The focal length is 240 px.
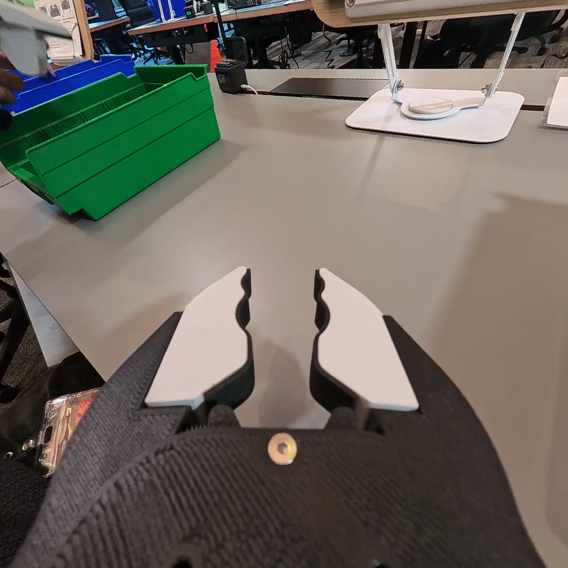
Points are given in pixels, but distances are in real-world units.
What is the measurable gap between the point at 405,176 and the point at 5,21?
466mm

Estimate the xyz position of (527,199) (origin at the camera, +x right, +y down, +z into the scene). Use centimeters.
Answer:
(24.7, -8.6, 24.2)

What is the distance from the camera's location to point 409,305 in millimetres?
194

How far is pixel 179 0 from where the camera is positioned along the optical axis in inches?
78.64

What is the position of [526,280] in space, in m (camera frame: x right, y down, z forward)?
(0.195, -0.003, 0.191)

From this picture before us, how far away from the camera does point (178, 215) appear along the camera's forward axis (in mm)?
321

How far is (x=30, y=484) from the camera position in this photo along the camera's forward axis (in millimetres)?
183

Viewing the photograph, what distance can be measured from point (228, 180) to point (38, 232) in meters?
0.290

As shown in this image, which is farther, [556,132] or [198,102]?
[198,102]

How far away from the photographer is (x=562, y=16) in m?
1.293

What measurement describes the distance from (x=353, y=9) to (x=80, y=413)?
0.541 meters

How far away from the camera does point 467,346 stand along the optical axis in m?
0.169

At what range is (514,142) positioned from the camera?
302 mm

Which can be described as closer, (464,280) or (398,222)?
(464,280)

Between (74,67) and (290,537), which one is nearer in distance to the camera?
(290,537)

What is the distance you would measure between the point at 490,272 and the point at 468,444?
0.200 m

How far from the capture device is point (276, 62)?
104.02 inches
